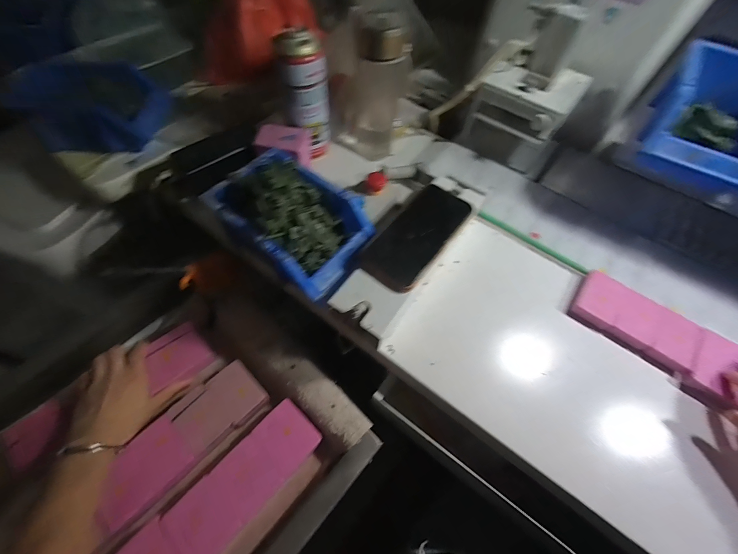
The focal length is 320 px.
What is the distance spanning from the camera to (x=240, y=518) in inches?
13.85

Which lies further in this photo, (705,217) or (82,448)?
(705,217)

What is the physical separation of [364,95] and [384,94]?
1.32 inches

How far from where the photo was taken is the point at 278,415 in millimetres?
392

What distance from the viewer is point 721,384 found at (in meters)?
0.335

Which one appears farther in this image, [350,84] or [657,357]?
[350,84]

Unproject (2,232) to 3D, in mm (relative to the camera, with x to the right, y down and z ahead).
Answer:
(-555, -67, 479)

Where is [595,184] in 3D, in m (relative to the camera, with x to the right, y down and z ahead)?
(0.396, -0.161, 0.554)

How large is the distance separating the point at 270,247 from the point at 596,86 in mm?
584

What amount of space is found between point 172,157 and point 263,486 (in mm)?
448

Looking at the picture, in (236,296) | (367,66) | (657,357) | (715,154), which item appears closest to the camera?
(715,154)

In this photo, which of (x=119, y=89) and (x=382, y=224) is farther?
(x=119, y=89)

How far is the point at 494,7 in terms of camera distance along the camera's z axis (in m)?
0.529

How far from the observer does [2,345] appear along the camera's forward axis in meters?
0.770

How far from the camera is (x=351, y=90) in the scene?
48.6 centimetres

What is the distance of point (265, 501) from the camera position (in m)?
0.363

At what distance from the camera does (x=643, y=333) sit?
0.371 meters

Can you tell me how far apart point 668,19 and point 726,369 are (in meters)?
0.469

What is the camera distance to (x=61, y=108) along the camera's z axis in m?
0.454

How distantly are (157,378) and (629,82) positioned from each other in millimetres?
826

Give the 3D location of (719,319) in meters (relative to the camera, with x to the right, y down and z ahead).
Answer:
(0.444, 0.054, 0.401)

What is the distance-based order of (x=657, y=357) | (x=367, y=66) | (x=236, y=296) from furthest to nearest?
(x=236, y=296)
(x=367, y=66)
(x=657, y=357)

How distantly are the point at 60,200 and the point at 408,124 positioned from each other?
2.025ft
